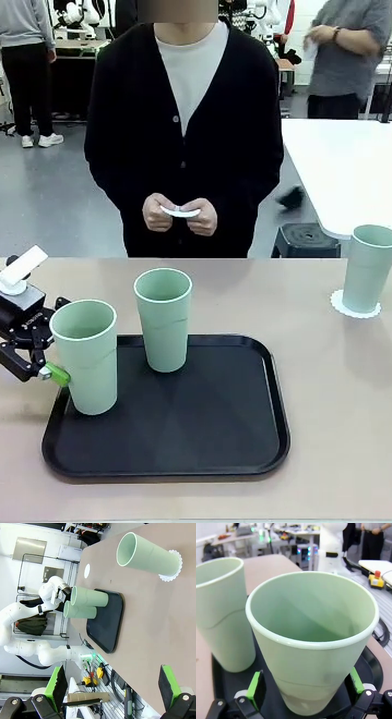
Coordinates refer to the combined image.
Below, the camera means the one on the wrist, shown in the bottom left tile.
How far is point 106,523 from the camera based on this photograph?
2.857 metres

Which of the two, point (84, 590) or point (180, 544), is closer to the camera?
point (180, 544)

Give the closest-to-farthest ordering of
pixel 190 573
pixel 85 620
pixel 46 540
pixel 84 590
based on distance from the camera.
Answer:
pixel 190 573
pixel 84 590
pixel 85 620
pixel 46 540

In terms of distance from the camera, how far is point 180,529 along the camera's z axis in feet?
1.366

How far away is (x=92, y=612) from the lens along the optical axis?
0.899m

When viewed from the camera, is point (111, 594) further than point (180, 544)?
Yes

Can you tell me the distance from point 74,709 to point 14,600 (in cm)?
364.7

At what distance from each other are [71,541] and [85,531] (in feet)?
3.897

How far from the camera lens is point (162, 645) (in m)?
0.471

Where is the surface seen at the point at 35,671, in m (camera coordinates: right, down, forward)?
(-1.714, 1.376, 4.442)

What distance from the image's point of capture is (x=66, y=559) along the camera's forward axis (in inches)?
169.03

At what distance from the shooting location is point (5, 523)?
3.552 metres

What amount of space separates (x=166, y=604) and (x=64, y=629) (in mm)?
4475

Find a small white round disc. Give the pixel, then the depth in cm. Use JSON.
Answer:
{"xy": [87, 570], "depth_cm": 111.5}

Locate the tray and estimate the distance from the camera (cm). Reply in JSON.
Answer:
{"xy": [107, 624], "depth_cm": 77.9}

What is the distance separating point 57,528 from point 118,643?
438.7 cm

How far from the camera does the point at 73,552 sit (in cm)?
422.0

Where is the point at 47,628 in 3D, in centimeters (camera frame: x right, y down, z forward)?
(-138.1, 21.4, 461.6)

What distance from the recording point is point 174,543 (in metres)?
0.443
